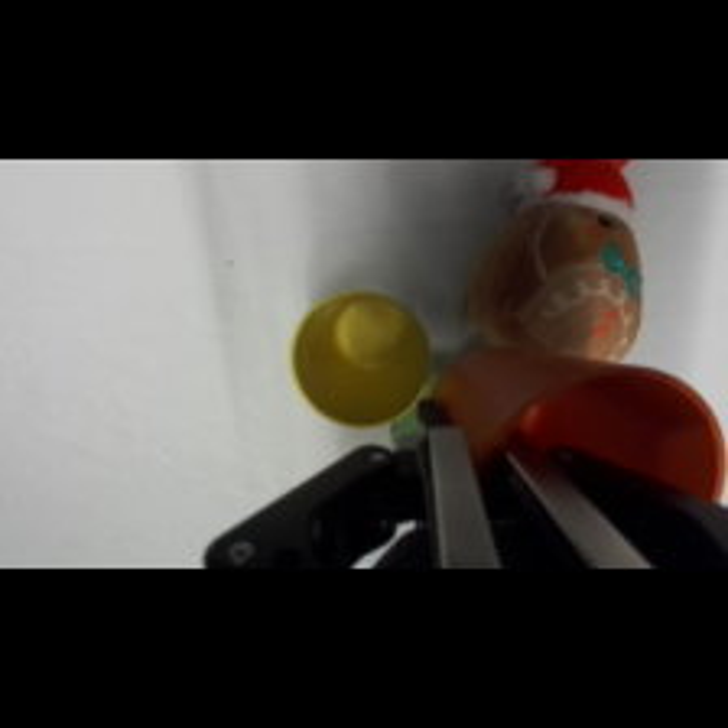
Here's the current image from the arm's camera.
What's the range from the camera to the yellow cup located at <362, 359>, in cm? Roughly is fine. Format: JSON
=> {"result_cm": 29}
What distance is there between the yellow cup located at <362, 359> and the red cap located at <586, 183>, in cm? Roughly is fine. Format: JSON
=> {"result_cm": 17}
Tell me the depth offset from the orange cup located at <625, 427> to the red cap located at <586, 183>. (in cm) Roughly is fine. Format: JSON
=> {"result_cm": 6}
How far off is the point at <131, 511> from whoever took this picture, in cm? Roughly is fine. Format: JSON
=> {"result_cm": 35}
